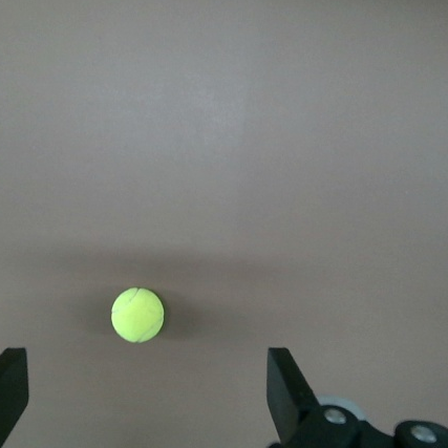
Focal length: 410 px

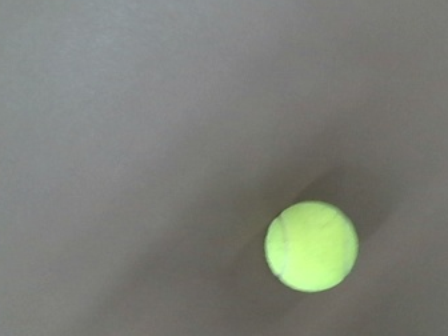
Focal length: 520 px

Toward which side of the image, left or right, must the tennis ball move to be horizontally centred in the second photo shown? left
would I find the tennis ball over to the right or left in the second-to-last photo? left
